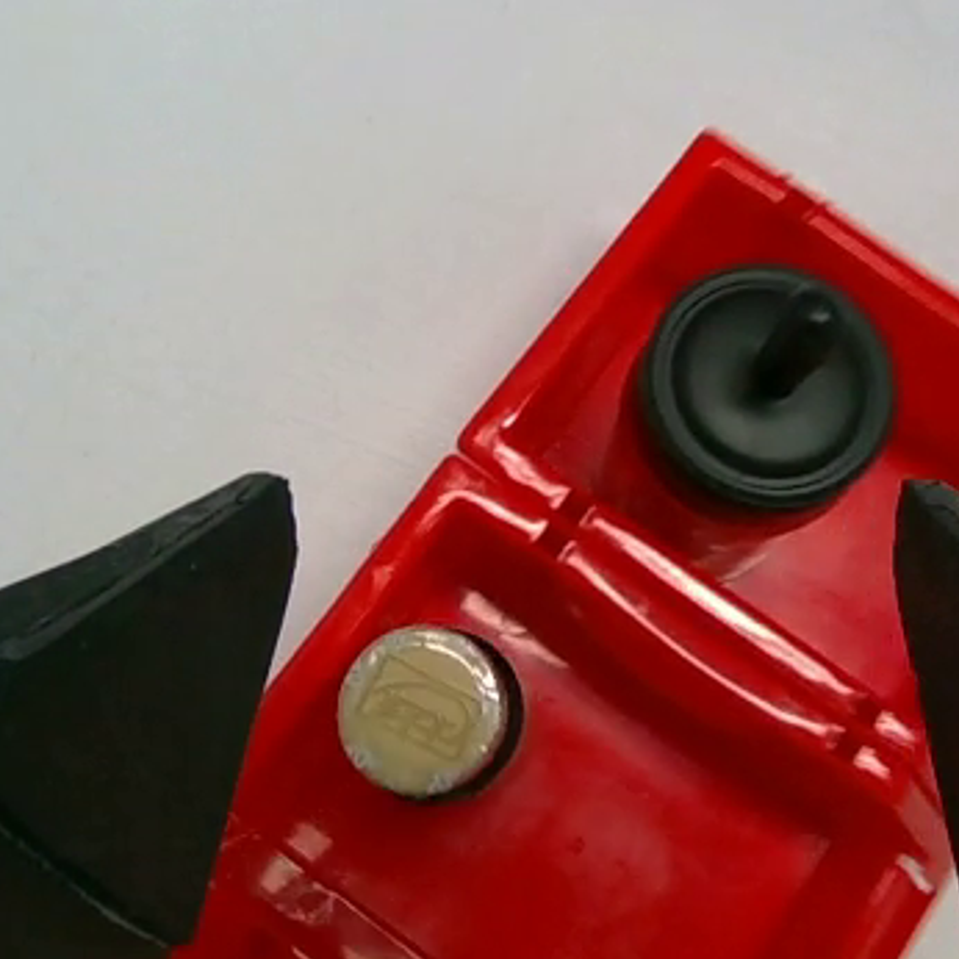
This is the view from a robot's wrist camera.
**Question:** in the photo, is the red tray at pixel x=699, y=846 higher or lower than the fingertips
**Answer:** lower

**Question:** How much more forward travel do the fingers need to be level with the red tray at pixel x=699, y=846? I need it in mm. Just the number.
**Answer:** 16

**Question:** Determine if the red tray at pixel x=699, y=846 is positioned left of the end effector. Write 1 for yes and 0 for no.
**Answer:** 0

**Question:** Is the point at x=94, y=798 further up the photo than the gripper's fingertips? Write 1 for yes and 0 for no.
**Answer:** 0

